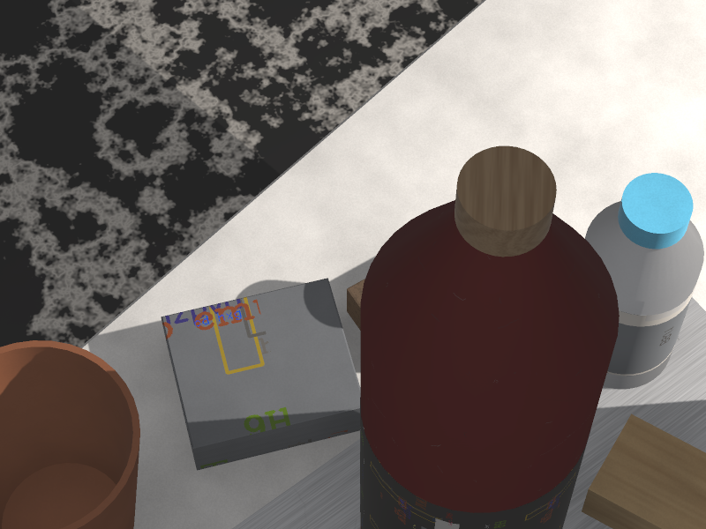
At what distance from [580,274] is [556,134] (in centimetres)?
35.1

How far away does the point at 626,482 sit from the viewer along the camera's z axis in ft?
2.56

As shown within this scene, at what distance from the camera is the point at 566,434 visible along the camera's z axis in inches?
23.51

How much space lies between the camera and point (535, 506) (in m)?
0.65

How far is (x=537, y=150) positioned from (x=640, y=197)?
17.0 centimetres

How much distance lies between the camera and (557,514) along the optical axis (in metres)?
0.68

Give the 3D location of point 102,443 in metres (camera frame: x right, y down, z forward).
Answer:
(-0.113, 0.081, 0.785)

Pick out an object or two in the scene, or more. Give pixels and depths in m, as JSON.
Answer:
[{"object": "box", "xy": [263, 373], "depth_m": 0.808}]

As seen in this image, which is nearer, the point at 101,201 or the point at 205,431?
the point at 205,431

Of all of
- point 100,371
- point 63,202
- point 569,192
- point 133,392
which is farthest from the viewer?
point 63,202

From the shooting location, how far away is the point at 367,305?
58.7cm

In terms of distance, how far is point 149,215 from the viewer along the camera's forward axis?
1.71 metres

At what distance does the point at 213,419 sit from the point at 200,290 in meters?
0.09

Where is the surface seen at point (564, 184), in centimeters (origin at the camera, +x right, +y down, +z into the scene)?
(10.8, -4.1, 88.9)

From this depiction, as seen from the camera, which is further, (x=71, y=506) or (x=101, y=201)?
(x=101, y=201)

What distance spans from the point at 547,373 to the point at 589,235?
21.4cm

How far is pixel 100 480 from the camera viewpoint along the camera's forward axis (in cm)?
80.6

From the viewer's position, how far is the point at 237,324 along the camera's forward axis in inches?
32.28
